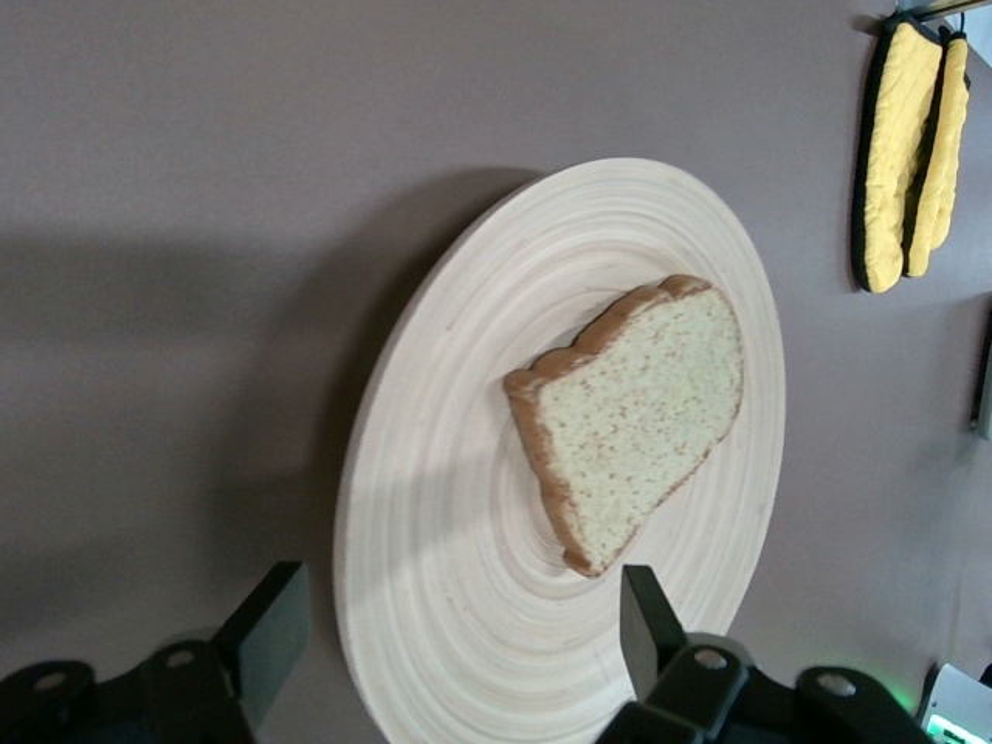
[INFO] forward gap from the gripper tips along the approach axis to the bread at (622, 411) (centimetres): 13
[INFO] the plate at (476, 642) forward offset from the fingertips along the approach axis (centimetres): 10
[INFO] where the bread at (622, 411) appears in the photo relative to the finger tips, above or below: above
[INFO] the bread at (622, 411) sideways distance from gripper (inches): right 3
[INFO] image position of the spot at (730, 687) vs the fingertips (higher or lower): lower
